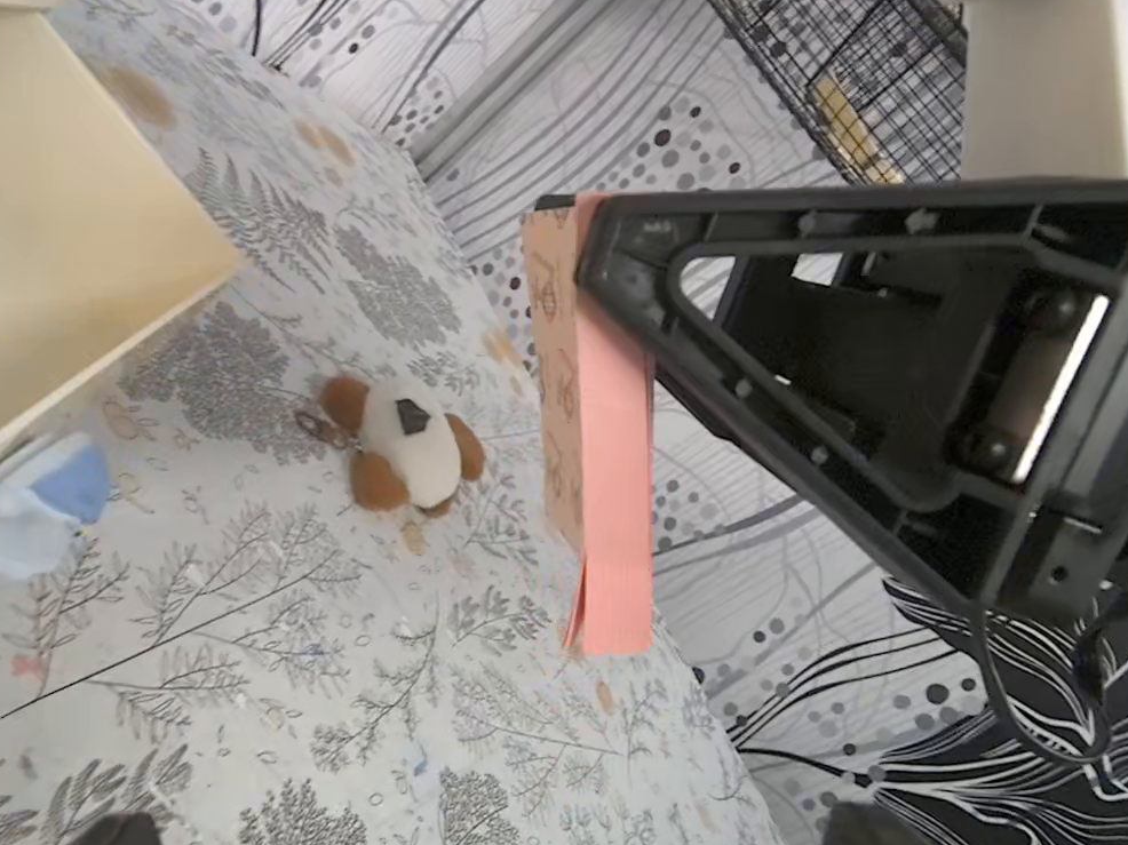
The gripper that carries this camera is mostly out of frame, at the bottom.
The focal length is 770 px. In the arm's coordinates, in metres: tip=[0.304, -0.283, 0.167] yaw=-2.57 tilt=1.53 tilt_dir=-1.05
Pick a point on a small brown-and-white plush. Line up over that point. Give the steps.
Small brown-and-white plush: at (408, 454)
Where the gripper would land: below the picture
Gap right in the picture ≈ 0.083 m
Gap up in the picture ≈ 0.282 m
Picture right, in the arm's axes = (cos(yaw), sin(yaw)) = (cos(-2.57), sin(-2.57)) = (-0.841, -0.541)
Picture up, in the arm's axes = (-sin(yaw), cos(yaw)) = (0.541, -0.841)
Move = gap right * picture right + gap up * picture up = 0.083 * (-0.841, -0.541) + 0.282 * (0.541, -0.841) = (0.083, -0.282) m
New position = tip + move = (0.304, -0.283) + (0.083, -0.282) = (0.387, -0.565) m
Length of the move = sqrt(0.083^2 + (-0.282)^2) = 0.294 m
Lined up before the move (within 0.02 m)? 0.294 >= 0.02, so no
